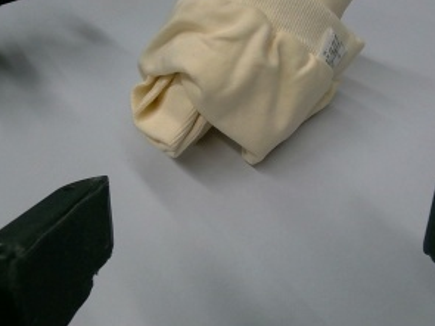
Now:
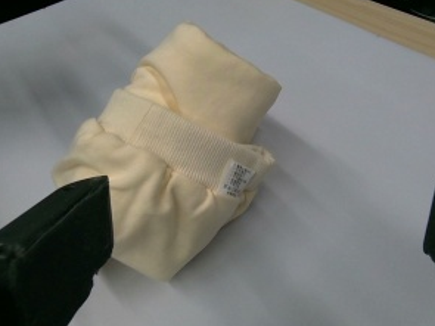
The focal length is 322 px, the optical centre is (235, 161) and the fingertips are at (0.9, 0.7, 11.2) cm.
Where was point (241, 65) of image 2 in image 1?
out of view
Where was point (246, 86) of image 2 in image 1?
out of view
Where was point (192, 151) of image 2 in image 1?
[294, 14]
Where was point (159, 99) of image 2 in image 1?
out of view
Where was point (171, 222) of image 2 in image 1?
[275, 81]
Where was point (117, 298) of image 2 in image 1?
[201, 184]
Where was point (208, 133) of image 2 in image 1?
out of view
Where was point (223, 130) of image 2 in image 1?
out of view
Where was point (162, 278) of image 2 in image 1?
[259, 151]
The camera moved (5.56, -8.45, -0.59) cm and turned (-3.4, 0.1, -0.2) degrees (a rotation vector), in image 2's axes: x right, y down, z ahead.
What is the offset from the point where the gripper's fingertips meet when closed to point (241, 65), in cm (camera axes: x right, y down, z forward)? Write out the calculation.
In image 1: out of view, so can't triangulate
Estimated depth ≈ 18.3 cm
Right of the camera = (x - centre x) × depth / focal length = (241 - 235) × 18.3 / 322 = 0.3 cm
Down from the camera = (y - centre y) × depth / focal length = (65 - 161) × 18.3 / 322 = -5.5 cm
From the fingertips = (right, down, depth) - fingertips = (0.3, -5.5, 18.3) - (0.9, 0.7, 11.2) = (-0.6, -6.2, 7.1) cm
Is that point where the fingertips would close? no
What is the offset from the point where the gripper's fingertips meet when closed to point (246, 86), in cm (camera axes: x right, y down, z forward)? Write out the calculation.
In image 1: out of view, so can't triangulate
Estimated depth ≈ 18.5 cm
Right of the camera = (x - centre x) × depth / focal length = (246 - 235) × 18.5 / 322 = 0.6 cm
Down from the camera = (y - centre y) × depth / focal length = (86 - 161) × 18.5 / 322 = -4.3 cm
From the fingertips = (right, down, depth) - fingertips = (0.6, -4.3, 18.5) - (0.9, 0.7, 11.2) = (-0.3, -5.0, 7.3) cm
Is that point where the fingertips would close? no
